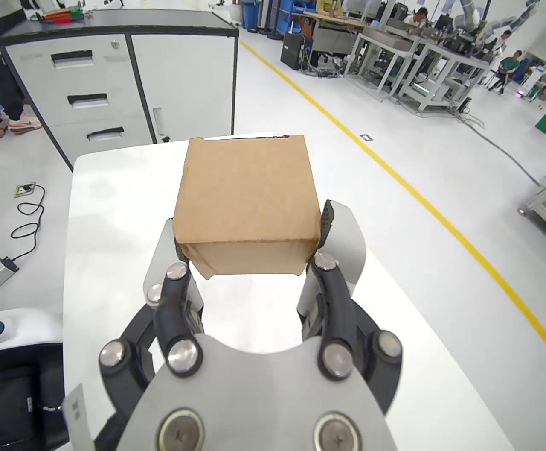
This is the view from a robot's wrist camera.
[request] depth from camera for the carton at pixel x=247, y=201
(in cm)
[reply] 11
[request] Is the spot at x=364, y=20 farther from the camera than the spot at x=268, y=130, or is it the other way around?
[reply] spot at x=364, y=20
[request] Judge whether the spot at x=457, y=41 lies more than 170 cm away from the camera. Answer yes or no.
[reply] Yes.
